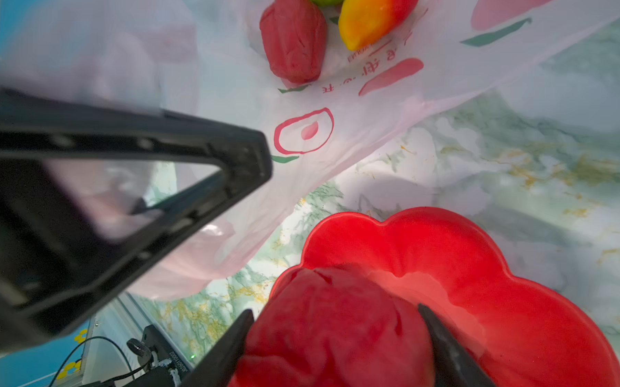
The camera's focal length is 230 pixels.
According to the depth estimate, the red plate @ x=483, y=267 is 15 cm from the camera.
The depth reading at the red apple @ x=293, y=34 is 24 cm.
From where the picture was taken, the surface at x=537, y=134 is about 16 cm away.
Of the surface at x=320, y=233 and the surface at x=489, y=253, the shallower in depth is the surface at x=489, y=253.
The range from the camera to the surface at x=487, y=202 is 18 cm.
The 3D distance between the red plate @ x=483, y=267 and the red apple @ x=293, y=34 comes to 26 cm.
